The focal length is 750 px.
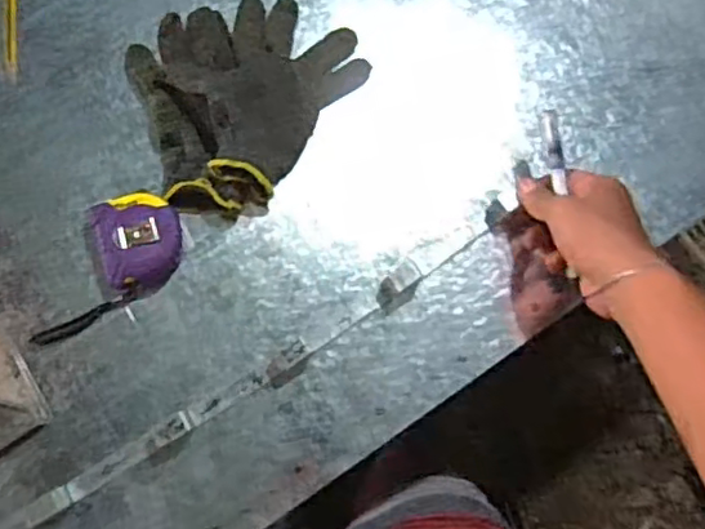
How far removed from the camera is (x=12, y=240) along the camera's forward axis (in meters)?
0.600

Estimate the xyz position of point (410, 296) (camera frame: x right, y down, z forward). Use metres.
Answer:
(0.042, 0.022, 0.629)

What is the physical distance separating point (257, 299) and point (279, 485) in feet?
0.459

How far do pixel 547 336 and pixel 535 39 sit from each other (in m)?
0.806

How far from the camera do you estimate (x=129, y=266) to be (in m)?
0.579

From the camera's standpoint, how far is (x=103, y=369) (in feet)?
1.944

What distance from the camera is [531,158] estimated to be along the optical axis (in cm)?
65.9

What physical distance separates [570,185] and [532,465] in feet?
2.942

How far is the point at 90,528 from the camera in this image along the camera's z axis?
0.572 meters

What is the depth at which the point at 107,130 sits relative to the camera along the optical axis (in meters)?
0.630

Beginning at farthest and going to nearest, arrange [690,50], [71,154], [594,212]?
[690,50]
[71,154]
[594,212]

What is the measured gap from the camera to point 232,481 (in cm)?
59.0

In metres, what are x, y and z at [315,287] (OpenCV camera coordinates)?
(-0.035, 0.016, 0.620)

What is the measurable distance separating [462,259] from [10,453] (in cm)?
38.9

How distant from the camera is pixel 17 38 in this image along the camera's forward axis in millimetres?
634

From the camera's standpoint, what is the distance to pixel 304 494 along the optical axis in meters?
0.594

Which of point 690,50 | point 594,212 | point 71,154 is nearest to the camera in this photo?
point 594,212

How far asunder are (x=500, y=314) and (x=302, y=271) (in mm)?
164

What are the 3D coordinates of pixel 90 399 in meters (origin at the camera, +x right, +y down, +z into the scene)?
(-0.209, 0.104, 0.587)

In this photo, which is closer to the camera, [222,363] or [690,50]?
[222,363]

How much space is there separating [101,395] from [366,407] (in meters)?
0.209
